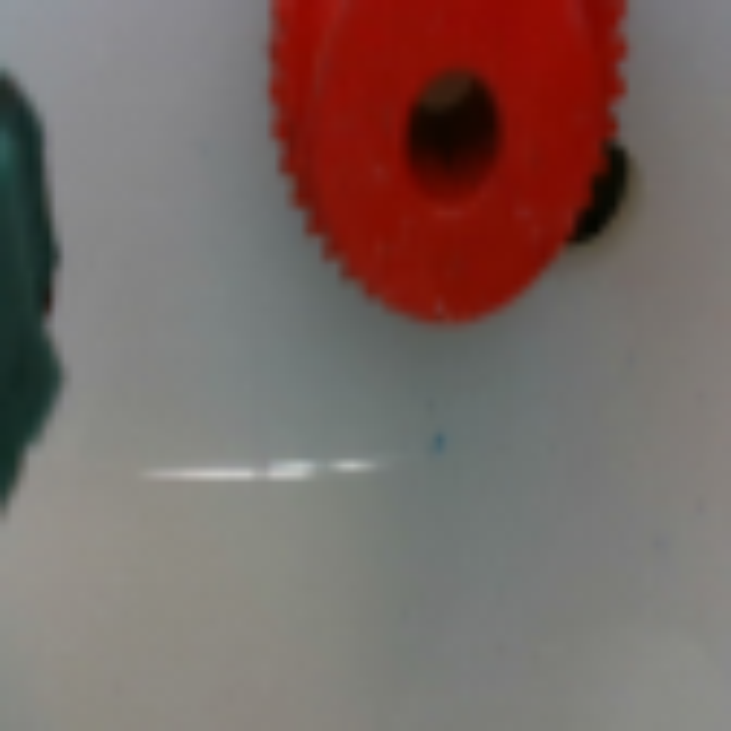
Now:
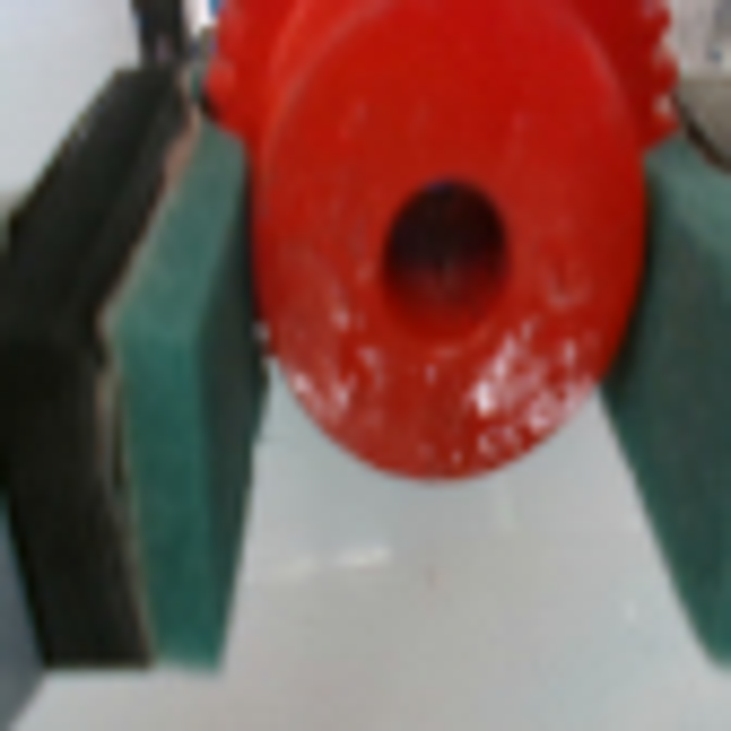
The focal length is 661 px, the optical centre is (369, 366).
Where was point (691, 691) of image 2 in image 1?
out of view
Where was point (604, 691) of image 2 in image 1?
out of view
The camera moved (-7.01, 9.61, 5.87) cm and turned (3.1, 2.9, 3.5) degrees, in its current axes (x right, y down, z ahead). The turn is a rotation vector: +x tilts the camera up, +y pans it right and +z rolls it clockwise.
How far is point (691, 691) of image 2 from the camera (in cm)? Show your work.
Same point in image 1: out of view, so can't triangulate
Depth ≈ 39.0 cm
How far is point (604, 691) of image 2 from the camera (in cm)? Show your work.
Same point in image 1: out of view, so can't triangulate
Depth ≈ 38.5 cm
